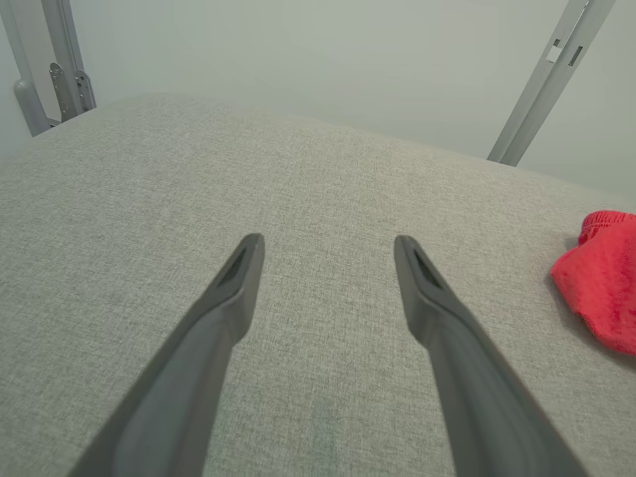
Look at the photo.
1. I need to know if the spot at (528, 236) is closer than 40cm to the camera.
Yes.
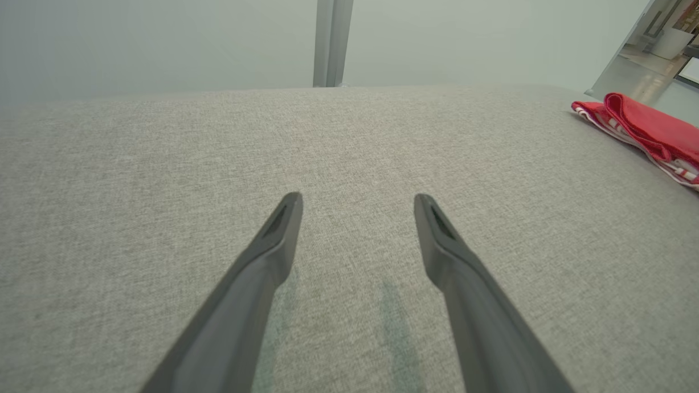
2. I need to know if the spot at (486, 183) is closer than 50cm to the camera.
Yes.
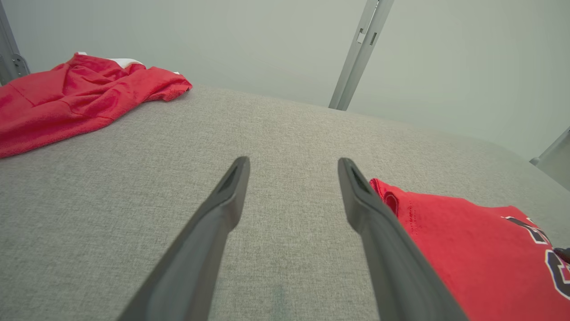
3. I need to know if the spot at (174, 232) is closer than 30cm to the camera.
Yes.
